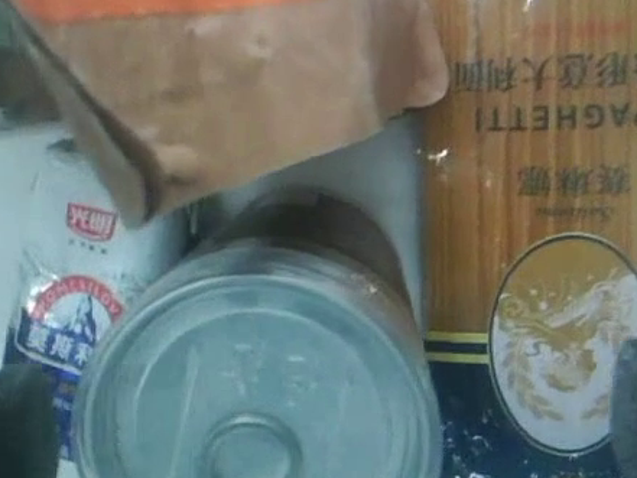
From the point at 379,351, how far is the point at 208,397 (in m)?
0.045

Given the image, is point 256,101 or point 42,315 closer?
point 256,101

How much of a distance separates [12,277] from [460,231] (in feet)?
0.540

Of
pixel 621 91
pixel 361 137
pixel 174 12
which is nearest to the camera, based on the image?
pixel 174 12

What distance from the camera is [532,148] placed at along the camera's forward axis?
0.734ft

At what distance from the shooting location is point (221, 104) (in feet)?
0.398

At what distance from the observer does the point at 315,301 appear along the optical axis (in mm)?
142

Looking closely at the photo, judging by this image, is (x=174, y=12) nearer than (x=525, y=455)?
No

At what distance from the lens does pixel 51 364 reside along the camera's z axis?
224mm

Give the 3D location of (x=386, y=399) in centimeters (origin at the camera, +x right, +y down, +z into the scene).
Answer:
(1.4, 3.2, 14.5)

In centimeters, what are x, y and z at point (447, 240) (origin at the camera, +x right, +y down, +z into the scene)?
(4.3, 0.0, 23.7)

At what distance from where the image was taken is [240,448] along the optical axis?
0.147m

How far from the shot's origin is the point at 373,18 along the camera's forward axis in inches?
6.15

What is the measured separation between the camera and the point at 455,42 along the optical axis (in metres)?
0.226

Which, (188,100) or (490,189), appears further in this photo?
(490,189)

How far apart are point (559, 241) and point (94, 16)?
0.169 meters

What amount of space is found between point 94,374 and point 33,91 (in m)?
0.105

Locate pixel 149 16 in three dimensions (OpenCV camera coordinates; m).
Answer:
(-0.026, -0.035, 0.110)

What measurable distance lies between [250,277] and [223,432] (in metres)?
0.033

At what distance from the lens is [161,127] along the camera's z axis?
0.362ft

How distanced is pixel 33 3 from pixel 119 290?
13.4 cm

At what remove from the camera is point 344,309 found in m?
0.142

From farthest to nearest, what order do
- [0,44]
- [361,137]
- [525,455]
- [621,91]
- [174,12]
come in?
[621,91] → [0,44] → [361,137] → [174,12] → [525,455]
